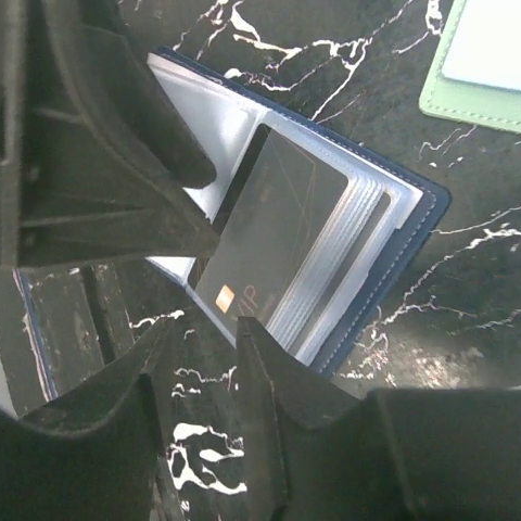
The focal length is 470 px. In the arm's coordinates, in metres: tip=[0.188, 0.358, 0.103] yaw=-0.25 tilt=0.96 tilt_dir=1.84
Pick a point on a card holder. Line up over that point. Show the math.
Card holder: at (323, 214)
Where the gripper would land: (272, 297)
Error right in the picture ≈ 0.022 m
Error up in the picture ≈ 0.034 m
Picture right, in the arm's axes = (cos(yaw), sin(yaw)) = (cos(-0.25), sin(-0.25)) = (0.969, -0.247)
Picture up, in the arm's axes = (-sin(yaw), cos(yaw)) = (0.247, 0.969)
Move = error right × picture right + error up × picture up = 0.022 × (0.969, -0.247) + 0.034 × (0.247, 0.969) = (0.030, 0.028) m
Goal = tip + move = (0.188, 0.358) + (0.030, 0.028) = (0.218, 0.386) m
Distance to move = √(0.030² + 0.028²) = 0.041 m
Lined up to begin with (within 0.02 m)? 0.041 ≥ 0.02, so no
